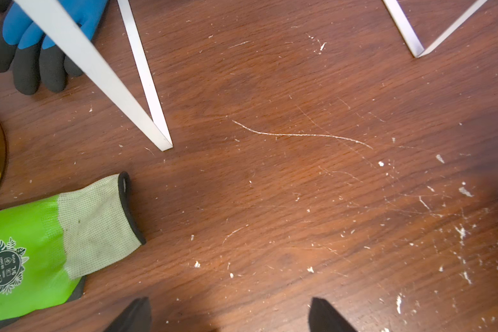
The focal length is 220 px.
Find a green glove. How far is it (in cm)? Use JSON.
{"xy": [7, 267], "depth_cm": 19.0}
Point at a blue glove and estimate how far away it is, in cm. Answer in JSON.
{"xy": [42, 63], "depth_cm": 21.4}
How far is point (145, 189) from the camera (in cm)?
21.4
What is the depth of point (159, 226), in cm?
20.8
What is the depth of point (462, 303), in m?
0.191
